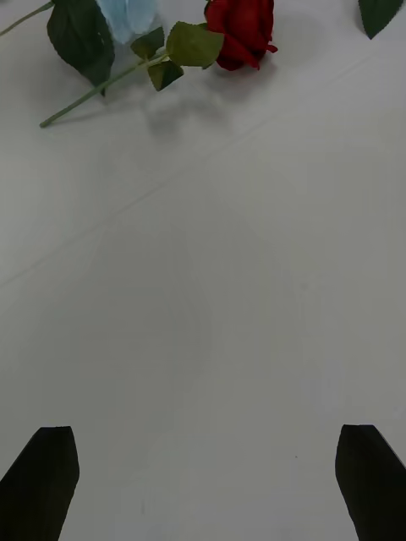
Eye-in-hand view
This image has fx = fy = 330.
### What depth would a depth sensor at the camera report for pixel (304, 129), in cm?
30.3 cm

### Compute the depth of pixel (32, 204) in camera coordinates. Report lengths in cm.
40.6 cm

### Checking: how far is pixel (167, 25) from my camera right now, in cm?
40.3 cm

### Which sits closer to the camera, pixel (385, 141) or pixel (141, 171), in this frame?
Pixel (385, 141)

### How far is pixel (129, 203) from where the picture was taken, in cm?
35.3 cm

